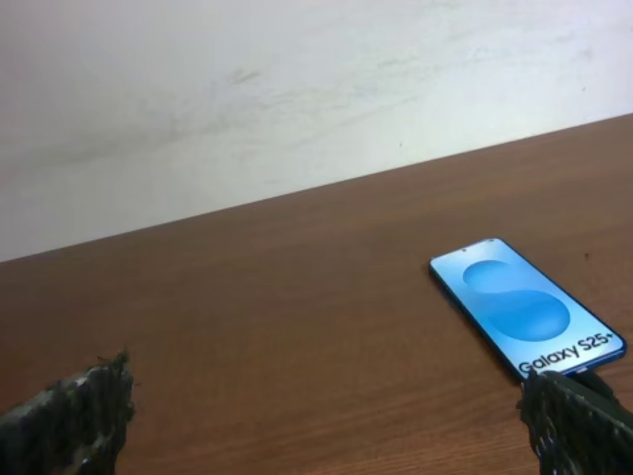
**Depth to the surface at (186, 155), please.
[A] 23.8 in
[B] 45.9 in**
[A] 23.8 in

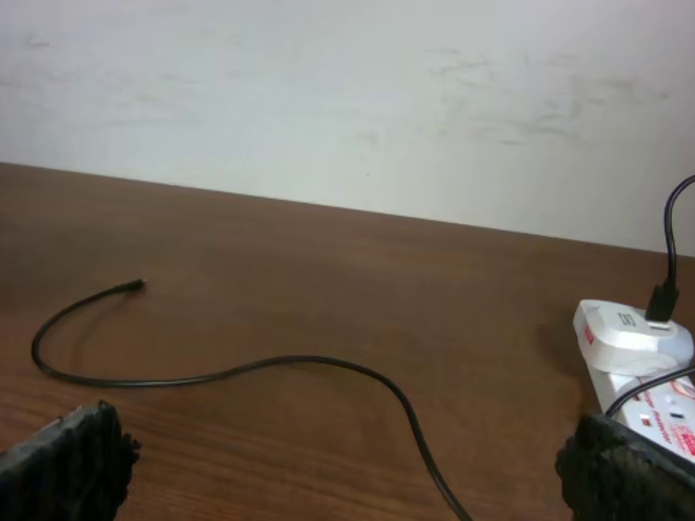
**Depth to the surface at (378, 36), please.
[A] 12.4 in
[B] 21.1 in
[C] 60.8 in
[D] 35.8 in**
[B] 21.1 in

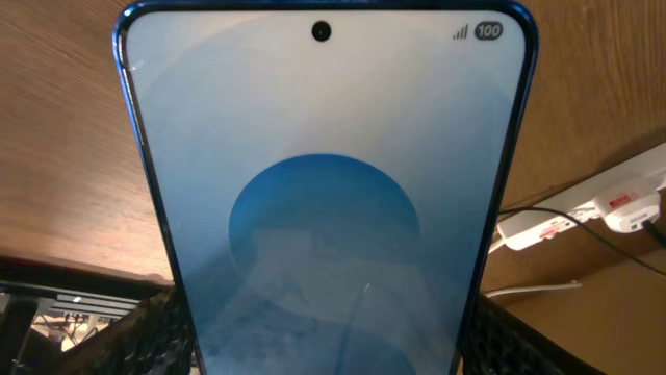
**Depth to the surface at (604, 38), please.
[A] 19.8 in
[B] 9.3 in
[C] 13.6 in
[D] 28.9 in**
[B] 9.3 in

